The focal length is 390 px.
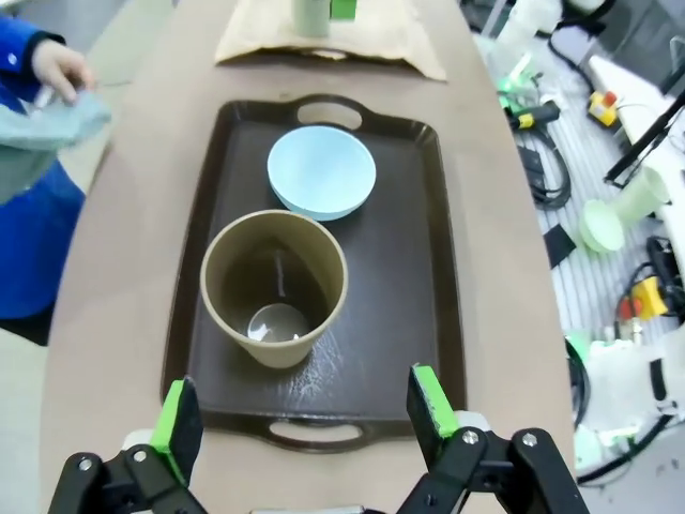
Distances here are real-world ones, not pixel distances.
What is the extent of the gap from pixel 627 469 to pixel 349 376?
22.79 inches

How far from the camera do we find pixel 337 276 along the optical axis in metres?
0.25

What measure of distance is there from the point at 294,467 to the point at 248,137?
38.4 cm

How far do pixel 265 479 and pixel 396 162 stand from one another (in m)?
0.39

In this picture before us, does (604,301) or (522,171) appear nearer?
(522,171)

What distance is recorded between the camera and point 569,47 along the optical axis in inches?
71.68

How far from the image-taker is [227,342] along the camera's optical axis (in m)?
0.36

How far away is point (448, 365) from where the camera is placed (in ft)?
1.22

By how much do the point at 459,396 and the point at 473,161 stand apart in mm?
328

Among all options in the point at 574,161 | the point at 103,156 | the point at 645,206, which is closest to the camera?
the point at 103,156

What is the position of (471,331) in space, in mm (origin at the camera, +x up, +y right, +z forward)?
(-72, 150, 405)

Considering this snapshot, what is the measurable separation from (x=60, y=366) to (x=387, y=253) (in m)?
0.38

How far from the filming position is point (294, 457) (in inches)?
12.82

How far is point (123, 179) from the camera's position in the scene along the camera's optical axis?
0.42 meters

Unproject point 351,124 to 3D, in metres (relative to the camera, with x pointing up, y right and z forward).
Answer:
(0.191, 0.023, 0.505)

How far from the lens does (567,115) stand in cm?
84.3

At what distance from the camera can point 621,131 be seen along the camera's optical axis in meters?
0.84

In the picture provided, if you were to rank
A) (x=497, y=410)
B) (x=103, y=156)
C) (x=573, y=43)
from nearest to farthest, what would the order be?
(x=497, y=410)
(x=103, y=156)
(x=573, y=43)

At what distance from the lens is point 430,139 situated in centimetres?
48.6

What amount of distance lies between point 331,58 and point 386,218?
1.013ft

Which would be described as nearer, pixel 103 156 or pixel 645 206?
pixel 103 156

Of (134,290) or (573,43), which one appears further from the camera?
(573,43)

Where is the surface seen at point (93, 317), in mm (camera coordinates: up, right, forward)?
(-54, -252, 351)
